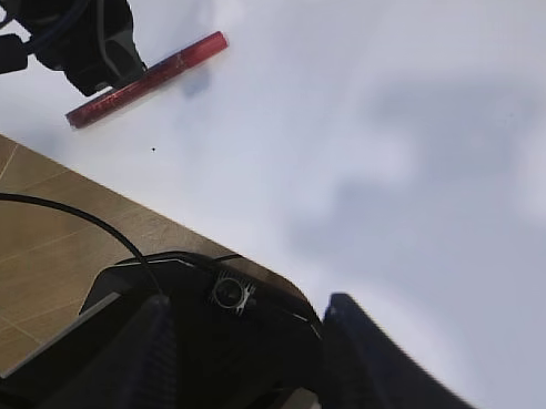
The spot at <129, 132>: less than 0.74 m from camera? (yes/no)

Yes.

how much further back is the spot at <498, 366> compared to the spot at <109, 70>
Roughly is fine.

Depth difference is 0.04 m.

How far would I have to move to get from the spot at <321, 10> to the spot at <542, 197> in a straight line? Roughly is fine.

Somewhere around 0.19 m.

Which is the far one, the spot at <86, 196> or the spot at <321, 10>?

I'd go with the spot at <86, 196>.

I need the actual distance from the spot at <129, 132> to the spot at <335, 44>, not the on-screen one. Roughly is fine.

That's roughly 0.16 m.

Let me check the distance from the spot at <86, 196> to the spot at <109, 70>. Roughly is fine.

About 1.03 m apart.

